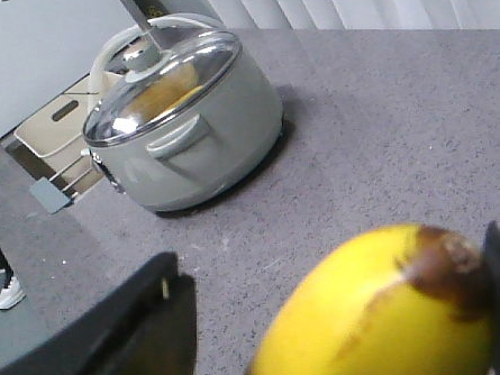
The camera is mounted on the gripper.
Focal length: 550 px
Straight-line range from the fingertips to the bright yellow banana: 3.1 cm.
